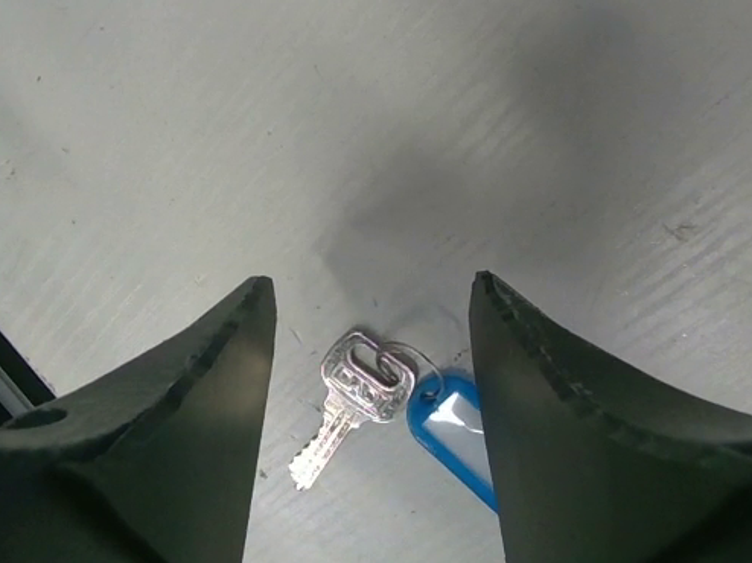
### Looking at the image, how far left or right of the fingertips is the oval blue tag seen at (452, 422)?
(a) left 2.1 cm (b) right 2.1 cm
b

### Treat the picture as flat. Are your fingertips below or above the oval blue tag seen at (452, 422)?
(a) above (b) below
a

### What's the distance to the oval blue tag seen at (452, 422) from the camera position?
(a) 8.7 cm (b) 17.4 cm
b

